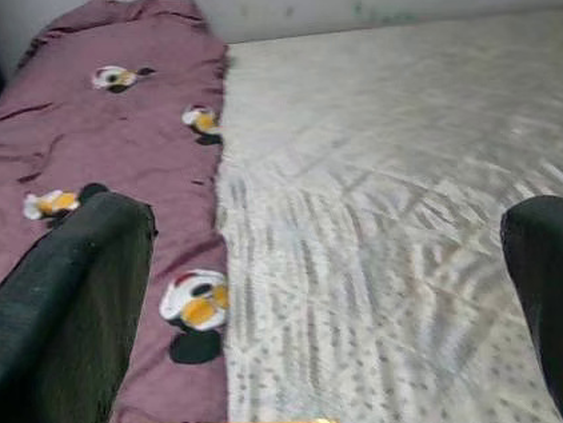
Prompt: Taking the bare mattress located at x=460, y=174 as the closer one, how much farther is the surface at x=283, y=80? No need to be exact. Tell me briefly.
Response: 35 cm more distance.

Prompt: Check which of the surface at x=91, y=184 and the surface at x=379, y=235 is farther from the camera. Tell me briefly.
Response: That would be the surface at x=91, y=184.

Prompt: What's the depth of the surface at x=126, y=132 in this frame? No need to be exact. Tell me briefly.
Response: Depth: 94 cm.

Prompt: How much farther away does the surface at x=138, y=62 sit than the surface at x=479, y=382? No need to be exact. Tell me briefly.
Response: That's about 66 cm.

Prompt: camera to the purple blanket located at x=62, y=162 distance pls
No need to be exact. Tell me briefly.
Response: It's roughly 89 cm from the lens.

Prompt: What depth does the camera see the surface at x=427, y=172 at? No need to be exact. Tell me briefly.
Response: Roughly 81 cm.

